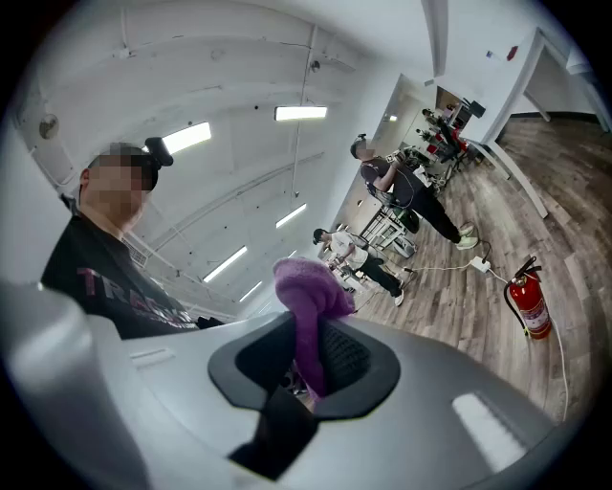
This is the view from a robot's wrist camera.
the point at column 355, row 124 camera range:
9 feet
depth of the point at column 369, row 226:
15 feet
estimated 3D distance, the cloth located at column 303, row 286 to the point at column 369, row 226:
16 feet
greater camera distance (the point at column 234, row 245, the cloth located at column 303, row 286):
the point at column 234, row 245
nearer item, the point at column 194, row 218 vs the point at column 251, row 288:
the point at column 194, row 218
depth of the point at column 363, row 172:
5 feet
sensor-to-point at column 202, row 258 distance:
10 feet
